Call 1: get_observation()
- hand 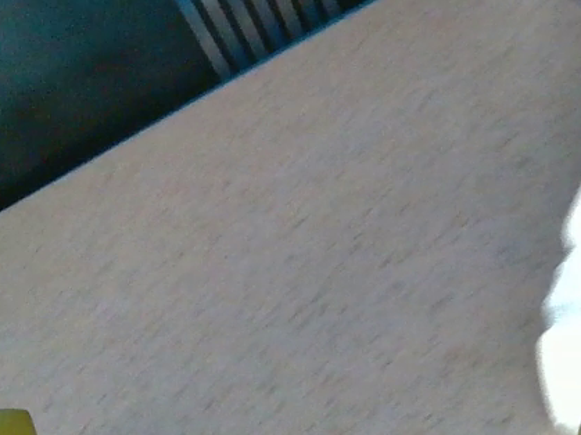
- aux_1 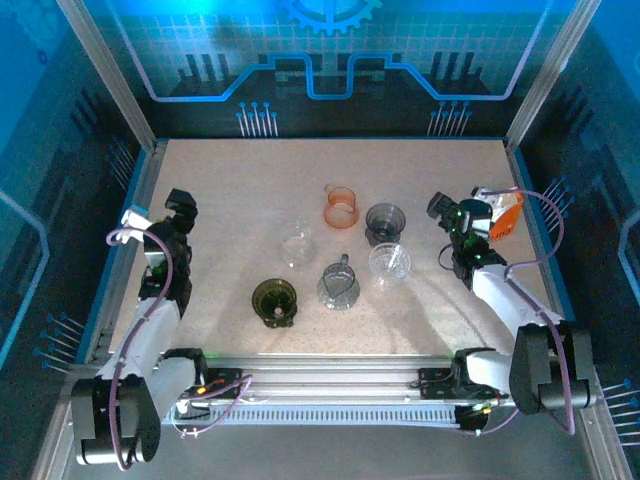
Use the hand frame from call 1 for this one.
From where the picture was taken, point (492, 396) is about 23.7 centimetres away.
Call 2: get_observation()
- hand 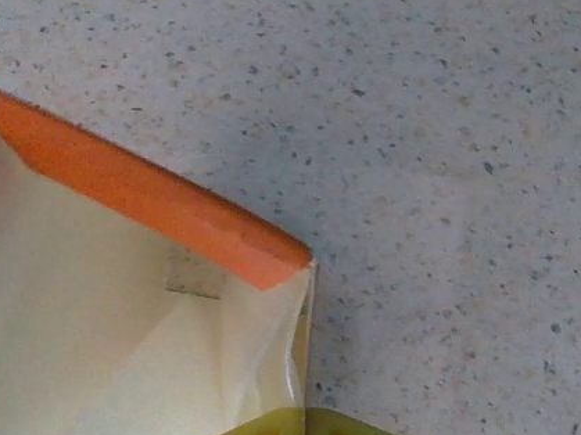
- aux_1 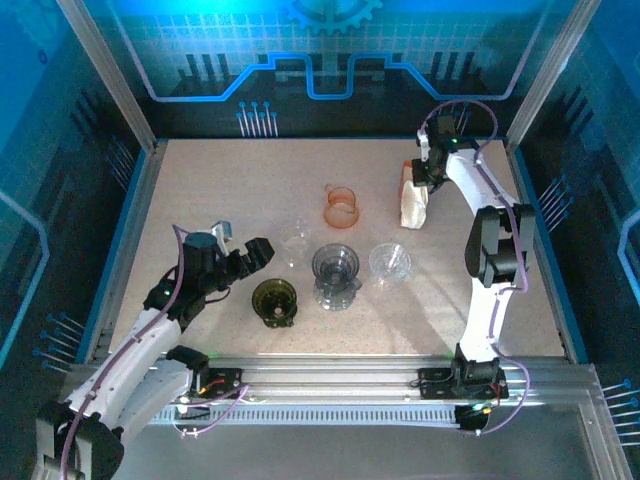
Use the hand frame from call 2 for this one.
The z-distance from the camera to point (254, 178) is 20.6 centimetres.
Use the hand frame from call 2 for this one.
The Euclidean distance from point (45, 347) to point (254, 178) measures 10.0 centimetres.
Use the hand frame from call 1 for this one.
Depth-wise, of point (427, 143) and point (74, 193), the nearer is point (427, 143).
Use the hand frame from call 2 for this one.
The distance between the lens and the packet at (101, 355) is 20.0 centimetres.
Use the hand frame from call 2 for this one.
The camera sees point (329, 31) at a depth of 20.9 centimetres.
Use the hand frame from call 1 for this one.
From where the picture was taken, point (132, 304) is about 35.3 centimetres away.
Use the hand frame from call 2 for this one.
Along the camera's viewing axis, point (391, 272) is 20.5 centimetres out.
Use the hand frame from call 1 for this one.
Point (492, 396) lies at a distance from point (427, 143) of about 16.6 centimetres.
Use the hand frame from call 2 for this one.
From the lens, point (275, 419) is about 8.4 centimetres away.
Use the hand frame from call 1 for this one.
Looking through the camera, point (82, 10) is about 42.1 centimetres away.
